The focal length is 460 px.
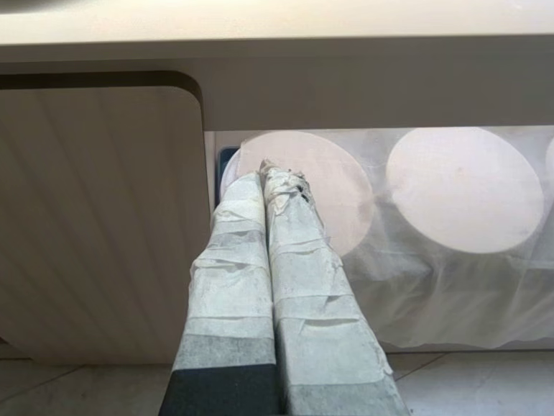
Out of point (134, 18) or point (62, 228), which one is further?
point (62, 228)

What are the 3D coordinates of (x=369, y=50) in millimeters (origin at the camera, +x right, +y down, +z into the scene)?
(58, -101, 299)

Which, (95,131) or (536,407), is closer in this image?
(95,131)

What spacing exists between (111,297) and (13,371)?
0.543 meters

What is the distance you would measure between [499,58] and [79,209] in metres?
0.376

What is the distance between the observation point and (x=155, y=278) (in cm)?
59.0

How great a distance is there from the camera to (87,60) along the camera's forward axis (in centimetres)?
28.7

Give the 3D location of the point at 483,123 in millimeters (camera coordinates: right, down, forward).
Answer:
(170, -70, 396)

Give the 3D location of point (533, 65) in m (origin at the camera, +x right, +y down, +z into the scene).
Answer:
(0.176, -0.099, 0.333)

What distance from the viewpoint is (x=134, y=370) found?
1.004 m

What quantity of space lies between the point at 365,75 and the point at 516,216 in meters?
0.520

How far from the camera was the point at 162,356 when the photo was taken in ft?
3.075

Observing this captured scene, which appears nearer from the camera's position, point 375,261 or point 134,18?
point 134,18

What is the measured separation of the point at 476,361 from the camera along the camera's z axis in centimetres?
110.4

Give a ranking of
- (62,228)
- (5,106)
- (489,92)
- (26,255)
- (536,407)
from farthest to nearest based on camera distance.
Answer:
(536,407) → (26,255) → (62,228) → (489,92) → (5,106)

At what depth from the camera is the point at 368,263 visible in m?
0.693

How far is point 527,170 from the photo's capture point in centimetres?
78.0

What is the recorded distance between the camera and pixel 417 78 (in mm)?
331

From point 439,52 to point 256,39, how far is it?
12.1 cm

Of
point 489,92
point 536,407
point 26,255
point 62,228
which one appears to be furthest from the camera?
point 536,407

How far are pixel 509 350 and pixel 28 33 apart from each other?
3.938 feet

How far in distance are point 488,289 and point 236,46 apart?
625mm

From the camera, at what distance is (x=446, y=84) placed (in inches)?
13.45
